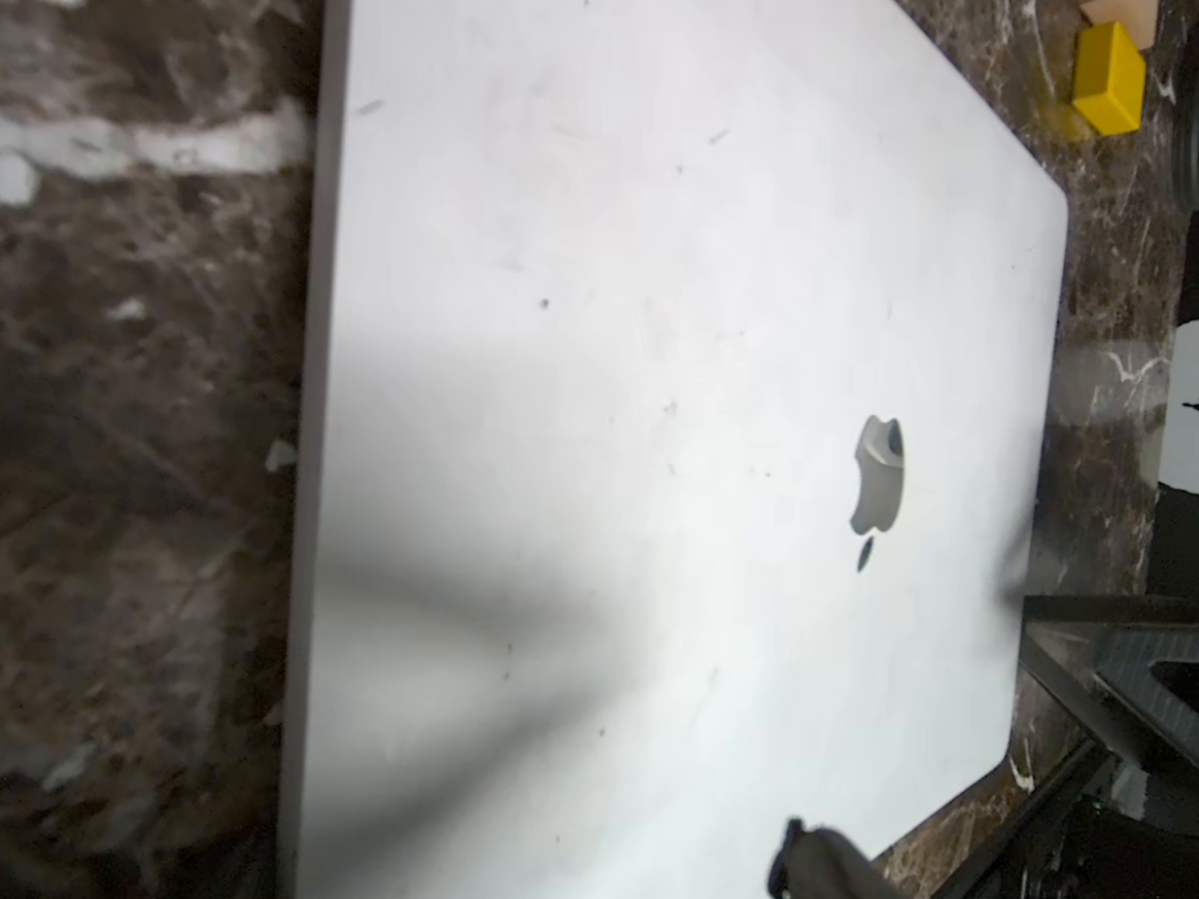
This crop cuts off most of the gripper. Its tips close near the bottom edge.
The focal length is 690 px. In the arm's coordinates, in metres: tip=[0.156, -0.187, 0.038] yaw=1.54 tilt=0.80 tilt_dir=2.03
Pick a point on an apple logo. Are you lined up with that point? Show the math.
Apple logo: at (876, 453)
Going straight down, the gripper lands at: (463, 806)
Gap right in the image ≈ 0.128 m
Gap up in the image ≈ 0.042 m
Image right, in the arm's axes = (cos(yaw), sin(yaw)) = (cos(1.54), sin(1.54)) = (0.031, 1.000)
Image up, in the arm's axes = (-sin(yaw), cos(yaw)) = (-1.000, 0.031)
Move = gap right × image right + gap up × image up = 0.128 × (0.031, 1.000) + 0.042 × (-1.000, 0.031) = (-0.038, 0.129) m
New position = tip + move = (0.156, -0.187) + (-0.038, 0.129) = (0.118, -0.058) m
Distance to move = √((-0.038)² + 0.129²) = 0.134 m
Lined up (within 0.02 m)? 0.134 ≥ 0.02, so no
